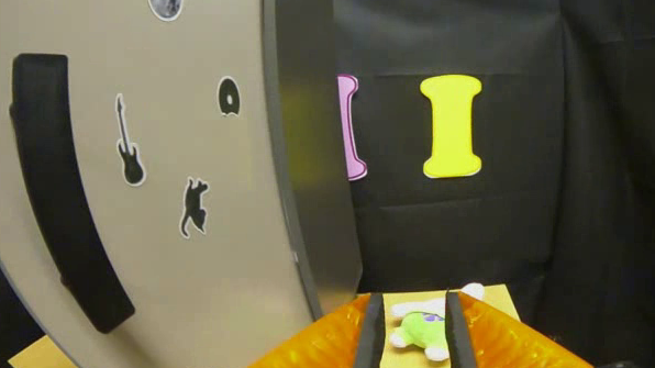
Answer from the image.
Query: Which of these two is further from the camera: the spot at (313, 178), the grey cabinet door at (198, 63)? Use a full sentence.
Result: Comparing the grey cabinet door at (198, 63) and the spot at (313, 178), the more distant object is the spot at (313, 178).
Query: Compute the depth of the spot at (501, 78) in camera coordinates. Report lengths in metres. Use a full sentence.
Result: The spot at (501, 78) is at a depth of 0.846 m.
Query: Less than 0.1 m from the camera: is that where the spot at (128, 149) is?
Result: no
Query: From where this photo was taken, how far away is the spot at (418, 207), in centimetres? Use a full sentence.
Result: The spot at (418, 207) sits 98.7 cm from the camera.
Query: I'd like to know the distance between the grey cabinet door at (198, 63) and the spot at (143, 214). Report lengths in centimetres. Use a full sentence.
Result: The segment joining the grey cabinet door at (198, 63) and the spot at (143, 214) has a length of 15.7 cm.
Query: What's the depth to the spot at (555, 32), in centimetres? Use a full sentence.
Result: Seen from the camera, the spot at (555, 32) lies at a depth of 78.0 cm.
